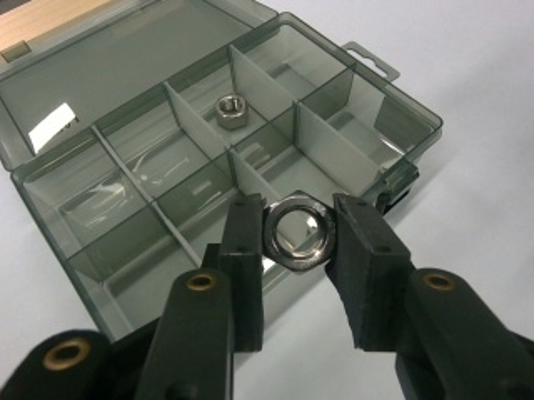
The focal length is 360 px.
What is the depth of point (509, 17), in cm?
29.1
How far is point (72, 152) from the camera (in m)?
0.21
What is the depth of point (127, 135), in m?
0.25
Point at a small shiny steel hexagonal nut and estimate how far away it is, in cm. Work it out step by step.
Pixel: (231, 105)
Edges: (231, 94), (231, 129)
Size in the image = 129 - 94 = 35 px
Physical size ≈ 2.4 cm
Depth = focal length * physical size / size in the image = 360 * 2.4 / 35 = 24.7 cm
